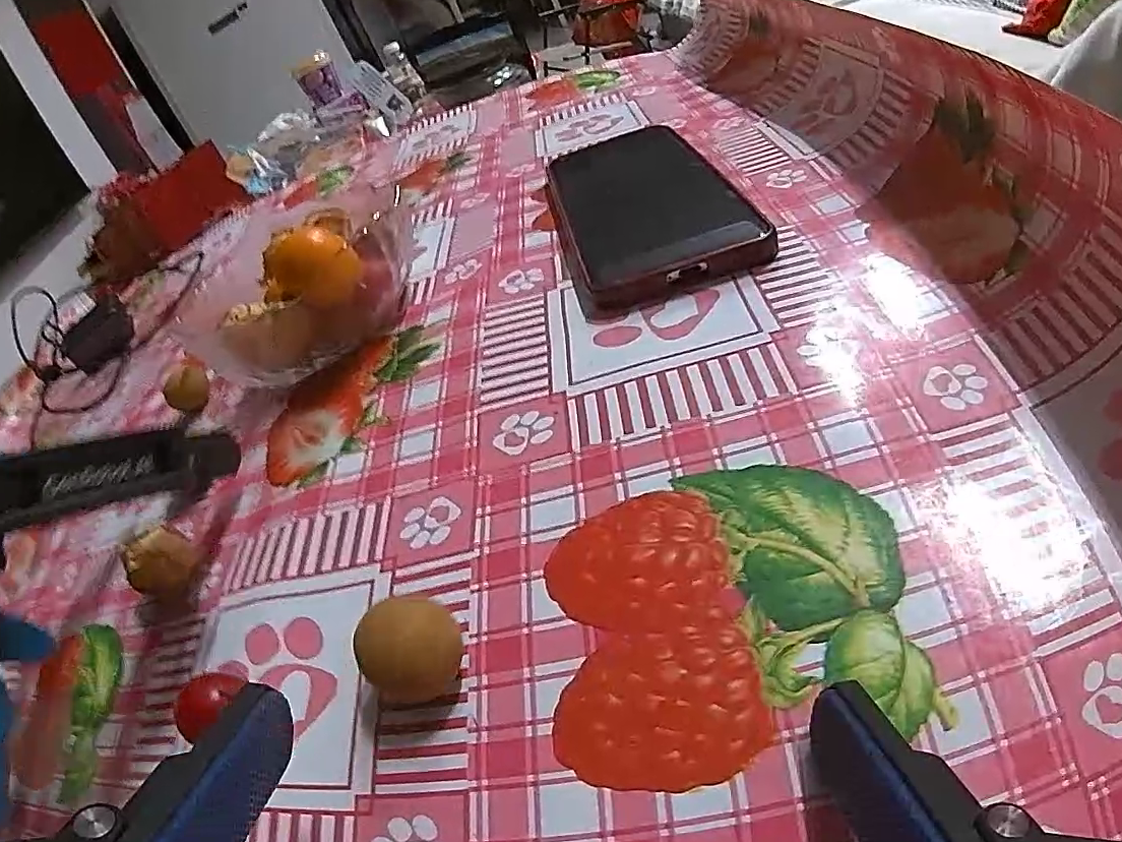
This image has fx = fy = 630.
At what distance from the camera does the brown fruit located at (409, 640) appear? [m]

Depth: 0.13 metres.

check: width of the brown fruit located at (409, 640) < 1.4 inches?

yes

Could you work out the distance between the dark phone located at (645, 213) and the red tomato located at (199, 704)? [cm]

Straight line: 24 centimetres.

